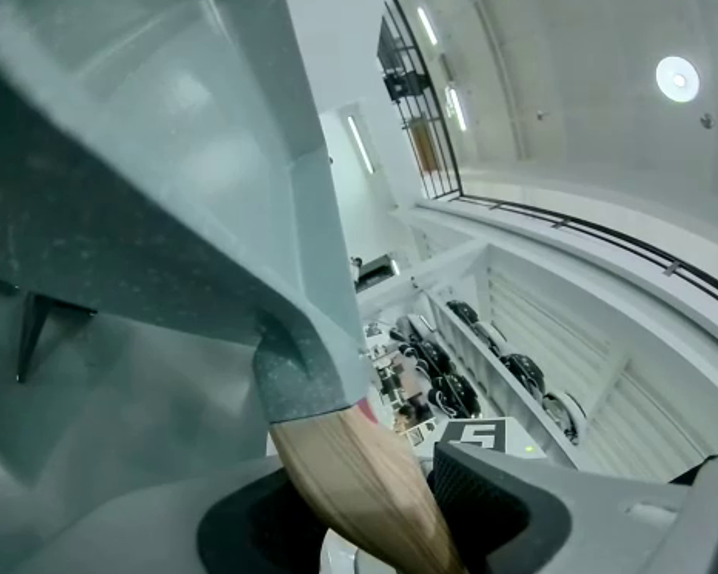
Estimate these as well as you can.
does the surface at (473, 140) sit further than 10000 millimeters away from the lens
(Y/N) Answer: N.
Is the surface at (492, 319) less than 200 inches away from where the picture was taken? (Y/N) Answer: Y.
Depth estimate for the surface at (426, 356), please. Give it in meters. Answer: 1.544 meters.
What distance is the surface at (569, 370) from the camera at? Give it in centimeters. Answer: 172.4 centimeters.
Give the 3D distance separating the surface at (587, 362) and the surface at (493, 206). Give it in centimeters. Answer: 288.2 centimeters.
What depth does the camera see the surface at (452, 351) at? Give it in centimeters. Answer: 214.0 centimeters.
